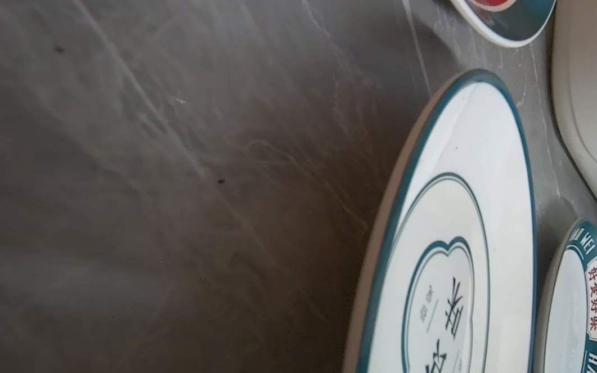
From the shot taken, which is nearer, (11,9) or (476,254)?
(11,9)

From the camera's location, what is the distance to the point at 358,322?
0.265ft

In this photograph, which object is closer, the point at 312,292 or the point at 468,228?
the point at 312,292

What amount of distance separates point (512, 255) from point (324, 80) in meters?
0.142

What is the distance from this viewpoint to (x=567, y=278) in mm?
290

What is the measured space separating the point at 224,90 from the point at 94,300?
58mm

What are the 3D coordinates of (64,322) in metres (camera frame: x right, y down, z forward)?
(-0.049, 0.027, 0.089)

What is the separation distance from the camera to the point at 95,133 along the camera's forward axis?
9.1 centimetres

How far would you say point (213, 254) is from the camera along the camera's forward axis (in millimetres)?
108

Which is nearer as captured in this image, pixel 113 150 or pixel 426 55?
pixel 113 150

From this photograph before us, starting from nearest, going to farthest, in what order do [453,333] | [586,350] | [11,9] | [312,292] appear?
[11,9] → [312,292] → [453,333] → [586,350]

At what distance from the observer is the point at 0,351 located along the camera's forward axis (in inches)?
3.24

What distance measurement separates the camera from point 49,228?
8.7 cm

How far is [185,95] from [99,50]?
2.0 cm

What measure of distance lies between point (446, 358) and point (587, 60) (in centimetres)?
21.7

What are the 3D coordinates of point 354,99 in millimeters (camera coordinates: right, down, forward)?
(22, -31, 140)

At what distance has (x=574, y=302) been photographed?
0.996 ft

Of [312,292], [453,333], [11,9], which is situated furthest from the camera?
[453,333]

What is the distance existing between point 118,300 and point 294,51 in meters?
0.082

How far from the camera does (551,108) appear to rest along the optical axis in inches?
10.82

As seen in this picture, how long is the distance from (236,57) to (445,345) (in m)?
0.133

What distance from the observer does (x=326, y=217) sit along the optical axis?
0.436 feet

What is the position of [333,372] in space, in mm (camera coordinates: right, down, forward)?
(14, 63, 136)
